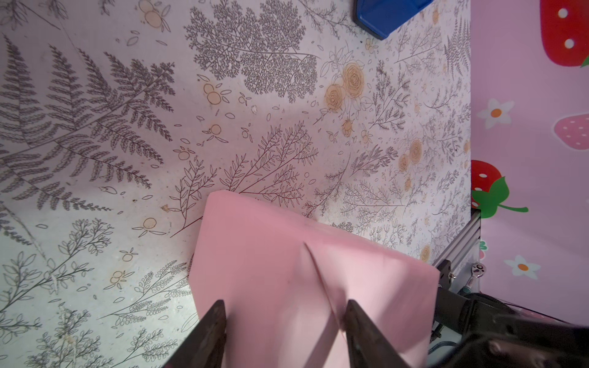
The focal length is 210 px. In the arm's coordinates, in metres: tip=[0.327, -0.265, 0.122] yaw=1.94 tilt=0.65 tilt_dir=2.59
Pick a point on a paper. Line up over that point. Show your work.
Paper: pixel (287, 261)
Where the gripper would land: (284, 312)
Gap right in the picture ≈ -0.006 m
Gap up in the picture ≈ 0.027 m
Picture right, in the arm's axes = (cos(yaw), sin(yaw)) = (cos(1.94), sin(1.94)) = (-0.361, 0.933)
Picture up, in the arm's axes = (-sin(yaw), cos(yaw)) = (-0.933, -0.361)
Move = gap right × picture right + gap up × picture up = -0.006 × (-0.361, 0.933) + 0.027 × (-0.933, -0.361) = (-0.023, -0.015) m
Target = tip + move = (0.327, -0.265) + (-0.023, -0.015) = (0.304, -0.280) m
Length of the move = √((-0.023)² + (-0.015)²) = 0.027 m
Lined up before moving (within 0.02 m)? 0.027 ≥ 0.02, so no
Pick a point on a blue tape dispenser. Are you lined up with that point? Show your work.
Blue tape dispenser: pixel (387, 16)
Where the gripper would land: (284, 312)
Gap right in the picture ≈ 0.187 m
Gap up in the picture ≈ 0.229 m
Picture right, in the arm's axes = (cos(yaw), sin(yaw)) = (cos(1.94), sin(1.94)) = (-0.361, 0.933)
Picture up, in the arm's axes = (-sin(yaw), cos(yaw)) = (-0.933, -0.361)
Move = gap right × picture right + gap up × picture up = 0.187 × (-0.361, 0.933) + 0.229 × (-0.933, -0.361) = (-0.281, 0.092) m
Target = tip + move = (0.327, -0.265) + (-0.281, 0.092) = (0.046, -0.173) m
Length of the move = √((-0.281)² + 0.092²) = 0.296 m
Lined up (within 0.02 m)? 0.296 ≥ 0.02, so no
